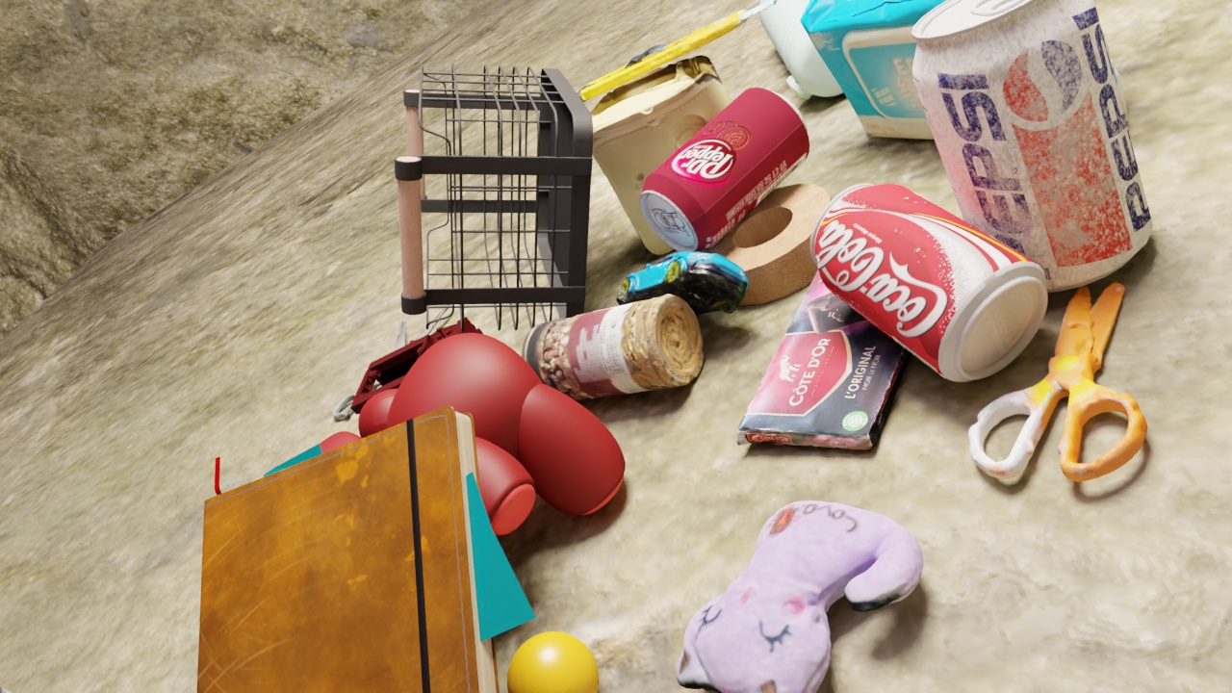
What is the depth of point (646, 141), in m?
0.630
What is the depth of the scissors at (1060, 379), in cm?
38.9
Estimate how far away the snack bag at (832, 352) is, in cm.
47.8
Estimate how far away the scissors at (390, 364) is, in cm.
77.3
